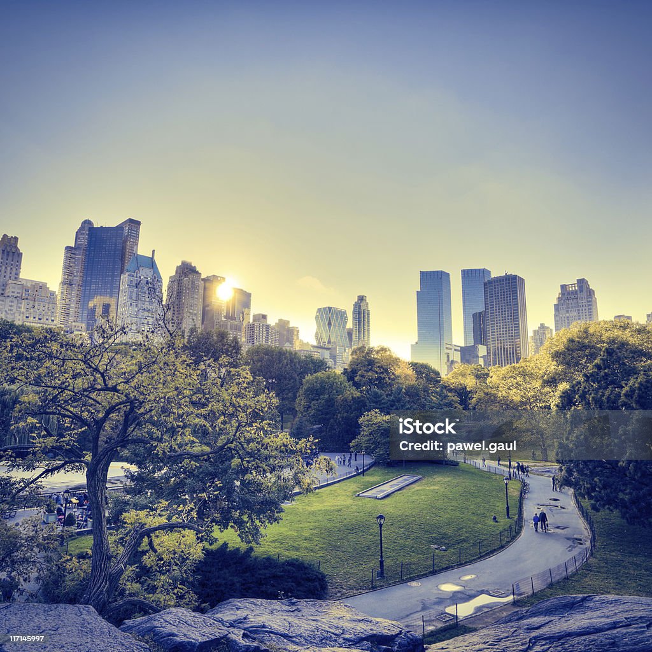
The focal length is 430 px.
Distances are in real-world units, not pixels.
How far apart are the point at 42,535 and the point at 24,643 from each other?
23.6 ft

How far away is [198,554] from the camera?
45.4ft

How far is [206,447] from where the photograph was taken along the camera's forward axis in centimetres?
2028

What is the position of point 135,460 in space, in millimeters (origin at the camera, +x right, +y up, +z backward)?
(-10424, -7386, -23781)

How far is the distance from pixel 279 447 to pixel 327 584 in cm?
867

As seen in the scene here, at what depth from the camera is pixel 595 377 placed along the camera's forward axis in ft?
101

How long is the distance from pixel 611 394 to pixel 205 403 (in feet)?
85.0

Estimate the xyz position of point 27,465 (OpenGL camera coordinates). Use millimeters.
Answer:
(-10040, -4704, -14594)

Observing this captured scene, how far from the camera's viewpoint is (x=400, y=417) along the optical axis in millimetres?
52406

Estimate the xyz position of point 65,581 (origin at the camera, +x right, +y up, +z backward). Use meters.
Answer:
(-8.85, -8.68, -14.72)

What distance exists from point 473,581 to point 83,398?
19323 millimetres

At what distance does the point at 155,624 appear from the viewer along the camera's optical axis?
9.95 metres

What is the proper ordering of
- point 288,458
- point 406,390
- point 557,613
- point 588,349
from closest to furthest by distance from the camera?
point 557,613 → point 288,458 → point 588,349 → point 406,390

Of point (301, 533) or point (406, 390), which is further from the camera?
point (406, 390)

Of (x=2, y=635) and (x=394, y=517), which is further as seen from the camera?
(x=394, y=517)

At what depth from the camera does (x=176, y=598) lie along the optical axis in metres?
13.8

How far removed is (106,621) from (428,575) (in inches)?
659

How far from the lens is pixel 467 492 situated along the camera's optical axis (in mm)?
38469

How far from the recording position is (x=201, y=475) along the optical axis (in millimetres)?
20219

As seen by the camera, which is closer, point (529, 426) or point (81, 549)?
point (81, 549)

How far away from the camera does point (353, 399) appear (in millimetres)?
60781

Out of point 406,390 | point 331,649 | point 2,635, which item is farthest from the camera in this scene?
point 406,390

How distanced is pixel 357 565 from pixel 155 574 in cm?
1121
